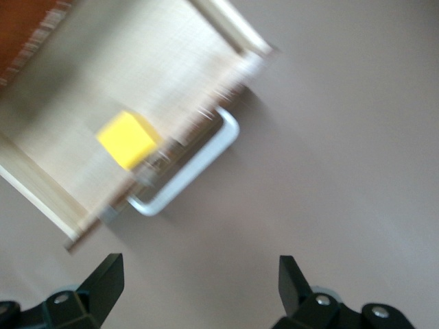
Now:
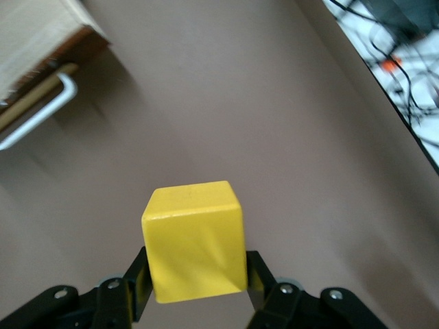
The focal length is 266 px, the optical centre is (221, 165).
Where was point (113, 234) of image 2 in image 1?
[250, 284]
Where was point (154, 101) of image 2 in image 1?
[288, 123]
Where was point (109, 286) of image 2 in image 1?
on the gripper
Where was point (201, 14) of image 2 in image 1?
[336, 13]
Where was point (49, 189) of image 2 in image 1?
[172, 240]
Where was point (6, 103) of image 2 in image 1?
[166, 156]
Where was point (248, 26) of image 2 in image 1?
[396, 18]
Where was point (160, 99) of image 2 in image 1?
[295, 120]
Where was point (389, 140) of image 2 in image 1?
out of view
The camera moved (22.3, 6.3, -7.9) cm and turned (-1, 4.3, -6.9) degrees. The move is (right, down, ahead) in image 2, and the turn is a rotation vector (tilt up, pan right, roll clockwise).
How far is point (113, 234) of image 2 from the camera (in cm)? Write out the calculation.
Match in image 1: (250, 284)
Lens distortion: small
Without the rotation = (250, 284) rotated by (1, -4.3, 6.9) degrees = (216, 279)
Shift in x = 216 − 113 = 103 px
Pixels from centre = 216 − 221 = -5 px
Depth = (focal length × move right − pixels from centre × move ahead) ÷ shift = (266 × 22.3 − (-5) × (-7.9)) ÷ 103 = (5931.8 − 39.5) ÷ 103 = 5892.3 ÷ 103 = 57.2 cm
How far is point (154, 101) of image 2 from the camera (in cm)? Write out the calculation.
Match in image 1: (288, 123)
Lens distortion: small
Without the rotation = (288, 123) rotated by (1, -4.3, 6.9) degrees = (272, 126)
Shift in x = 272 − 154 = 118 px
Pixels from centre = 272 − 221 = 51 px
Depth = (focal length × move right − pixels from centre × move ahead) ÷ shift = (266 × 22.3 − 51 × (-7.9)) ÷ 118 = (5931.8 − (-402.9)) ÷ 118 = 6334.7 ÷ 118 = 53.7 cm
